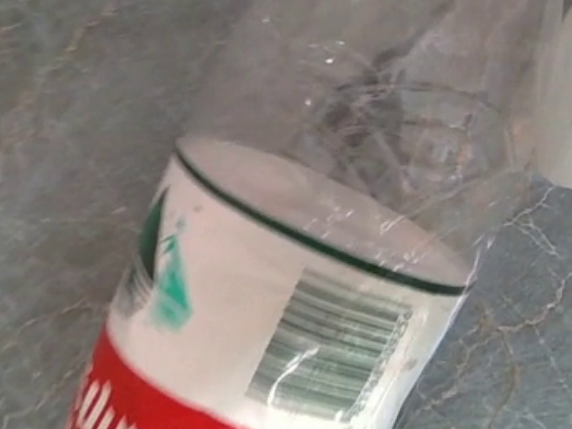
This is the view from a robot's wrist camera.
Prompt: For this image, determine the depth of pixel column 473, row 45.
(1) 10 cm
(2) 16 cm
Response: 2

Prompt: Does pixel column 390, row 37 fall at a range of less than 6 cm from the camera?
(1) No
(2) Yes
Response: 1

Prompt: the camera and pixel column 500, row 28 more than 8 cm apart?
(1) No
(2) Yes
Response: 2

